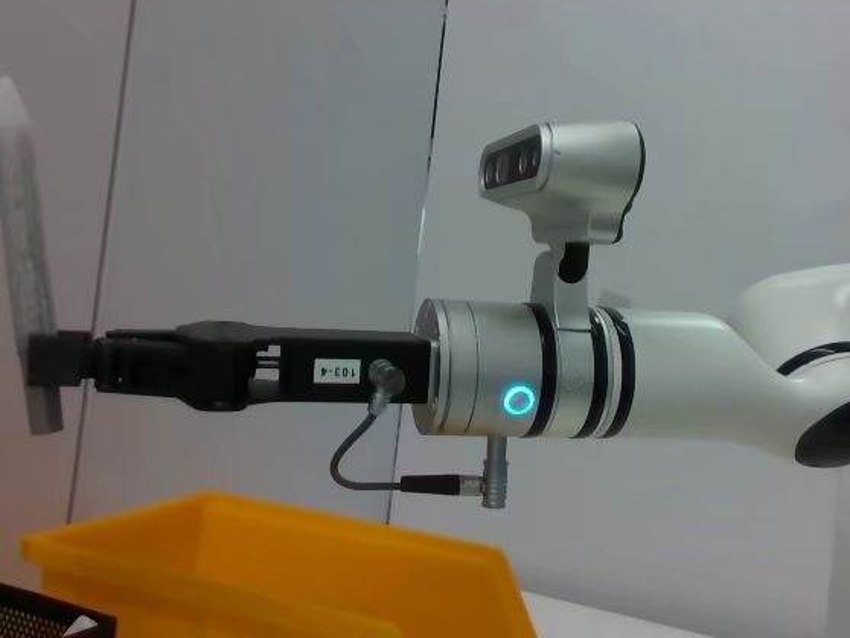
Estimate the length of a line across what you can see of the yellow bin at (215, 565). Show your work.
Real size ≈ 22.0 cm
Edges: (40, 565), (508, 565)
Size in the image = 508 - 40 = 468 px
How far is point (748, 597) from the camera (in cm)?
79.1
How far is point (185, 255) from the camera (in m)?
0.602
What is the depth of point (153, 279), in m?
0.577
